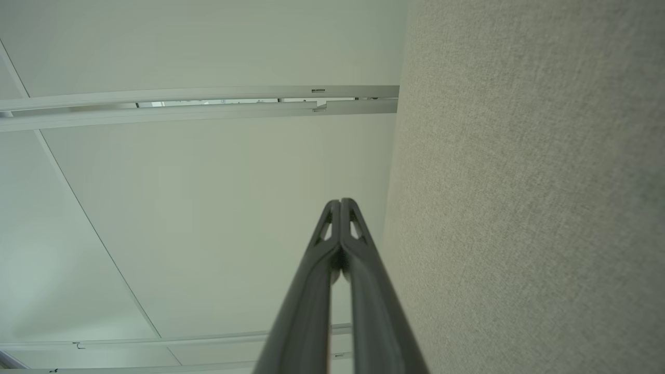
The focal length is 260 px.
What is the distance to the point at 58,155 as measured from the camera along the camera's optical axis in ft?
2.39

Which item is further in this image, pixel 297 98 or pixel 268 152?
pixel 268 152

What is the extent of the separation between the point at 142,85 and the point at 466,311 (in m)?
0.84

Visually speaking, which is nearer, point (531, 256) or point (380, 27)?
point (531, 256)

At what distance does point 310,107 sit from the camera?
0.71m

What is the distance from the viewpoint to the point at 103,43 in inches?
23.66

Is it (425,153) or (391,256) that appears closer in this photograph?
(425,153)

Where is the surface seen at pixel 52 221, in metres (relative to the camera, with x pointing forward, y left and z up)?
(0.833, 0.962, -0.120)

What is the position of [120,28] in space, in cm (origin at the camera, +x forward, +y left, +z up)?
(58.9, 50.9, 38.2)

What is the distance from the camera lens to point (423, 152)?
0.30 m

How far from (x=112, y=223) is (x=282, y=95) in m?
0.74

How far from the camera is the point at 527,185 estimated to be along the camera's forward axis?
15.4cm

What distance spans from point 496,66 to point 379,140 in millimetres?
591

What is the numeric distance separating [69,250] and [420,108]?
1.27m

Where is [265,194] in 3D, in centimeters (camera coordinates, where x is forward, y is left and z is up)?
(83.2, 21.6, -2.5)

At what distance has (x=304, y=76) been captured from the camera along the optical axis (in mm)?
673

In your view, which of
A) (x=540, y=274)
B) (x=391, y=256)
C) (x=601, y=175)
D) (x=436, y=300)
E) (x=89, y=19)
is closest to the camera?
(x=601, y=175)

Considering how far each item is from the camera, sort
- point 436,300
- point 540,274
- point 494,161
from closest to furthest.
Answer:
point 540,274 → point 494,161 → point 436,300

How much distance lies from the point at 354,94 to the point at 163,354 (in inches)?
59.03

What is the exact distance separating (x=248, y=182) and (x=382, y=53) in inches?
21.04

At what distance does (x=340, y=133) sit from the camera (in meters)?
0.75

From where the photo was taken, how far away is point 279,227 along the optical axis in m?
0.90

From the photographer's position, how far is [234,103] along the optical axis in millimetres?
692
